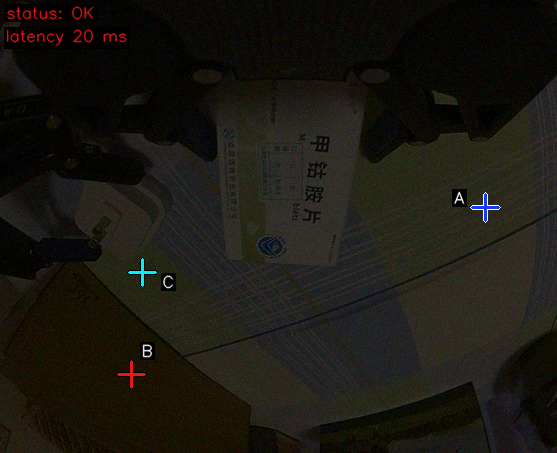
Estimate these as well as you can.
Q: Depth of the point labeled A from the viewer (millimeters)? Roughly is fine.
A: 175
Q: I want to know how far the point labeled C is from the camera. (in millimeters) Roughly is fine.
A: 239
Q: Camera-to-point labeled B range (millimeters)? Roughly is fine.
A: 235
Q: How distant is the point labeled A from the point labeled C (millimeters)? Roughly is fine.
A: 295
